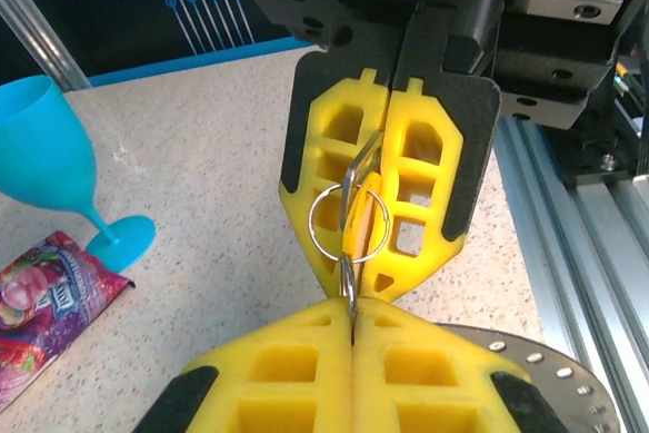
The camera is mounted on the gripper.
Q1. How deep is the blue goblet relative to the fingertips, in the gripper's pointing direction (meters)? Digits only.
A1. 0.21

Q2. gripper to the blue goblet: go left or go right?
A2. left

